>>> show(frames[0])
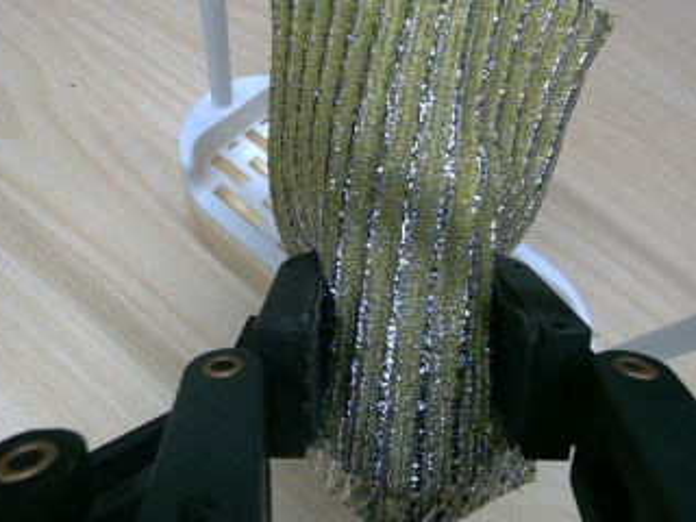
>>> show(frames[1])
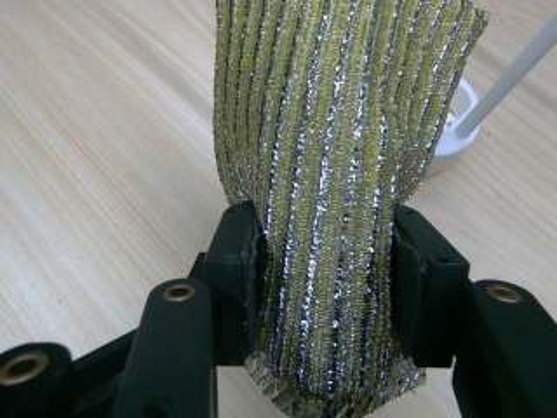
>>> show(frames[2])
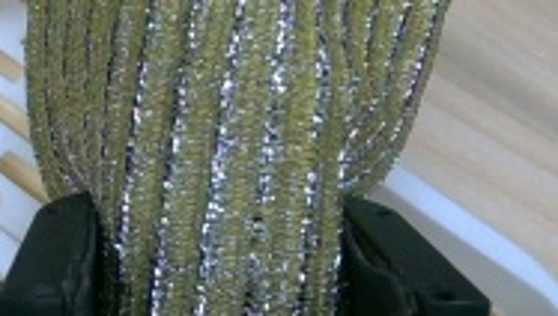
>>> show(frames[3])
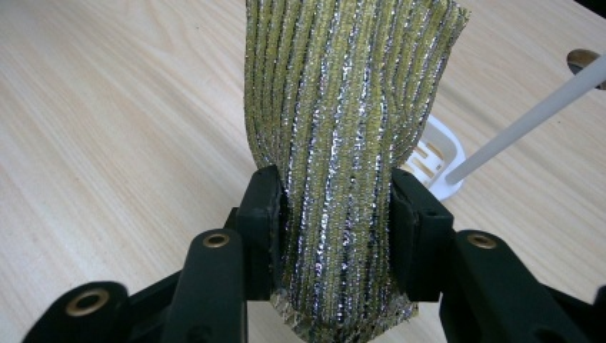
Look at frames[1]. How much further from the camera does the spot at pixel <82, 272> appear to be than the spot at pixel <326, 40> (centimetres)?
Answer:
~10.5 centimetres
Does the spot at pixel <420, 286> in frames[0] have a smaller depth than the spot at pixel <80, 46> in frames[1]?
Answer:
yep
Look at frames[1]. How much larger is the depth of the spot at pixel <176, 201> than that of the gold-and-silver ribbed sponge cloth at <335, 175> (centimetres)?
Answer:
~11.8 centimetres
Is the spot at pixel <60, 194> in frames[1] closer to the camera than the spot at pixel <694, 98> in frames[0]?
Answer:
yep
